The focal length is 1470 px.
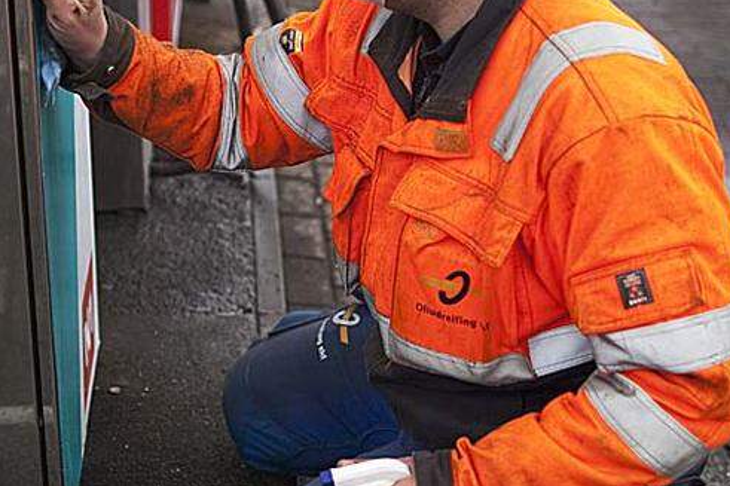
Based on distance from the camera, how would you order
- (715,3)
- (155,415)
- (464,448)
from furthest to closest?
(715,3) > (155,415) > (464,448)

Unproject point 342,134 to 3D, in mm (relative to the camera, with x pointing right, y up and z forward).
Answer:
(-41, 204, 2780)

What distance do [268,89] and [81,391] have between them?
79 centimetres

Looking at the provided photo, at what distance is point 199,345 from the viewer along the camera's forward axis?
393 cm

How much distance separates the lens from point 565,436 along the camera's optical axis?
231cm

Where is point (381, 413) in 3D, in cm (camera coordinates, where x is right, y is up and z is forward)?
(4, -38, 326)

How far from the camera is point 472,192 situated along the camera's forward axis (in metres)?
2.42

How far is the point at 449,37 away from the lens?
101 inches

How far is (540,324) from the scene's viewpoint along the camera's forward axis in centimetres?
247

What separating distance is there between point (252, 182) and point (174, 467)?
1747mm

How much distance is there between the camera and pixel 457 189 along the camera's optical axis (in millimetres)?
2437

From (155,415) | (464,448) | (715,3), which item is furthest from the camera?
(715,3)

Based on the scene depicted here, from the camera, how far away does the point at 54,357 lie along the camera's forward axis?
8.88ft

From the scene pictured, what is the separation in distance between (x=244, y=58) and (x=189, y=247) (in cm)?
160

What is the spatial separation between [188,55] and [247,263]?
159 cm

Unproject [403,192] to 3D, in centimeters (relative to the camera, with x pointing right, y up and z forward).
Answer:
(7, 9, 248)

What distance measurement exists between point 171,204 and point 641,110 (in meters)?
2.68

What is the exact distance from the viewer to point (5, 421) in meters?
2.72

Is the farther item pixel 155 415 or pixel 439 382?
pixel 155 415

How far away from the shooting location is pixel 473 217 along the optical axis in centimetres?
241

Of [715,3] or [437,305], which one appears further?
[715,3]

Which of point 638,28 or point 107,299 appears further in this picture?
point 107,299

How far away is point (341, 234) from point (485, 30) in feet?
1.73
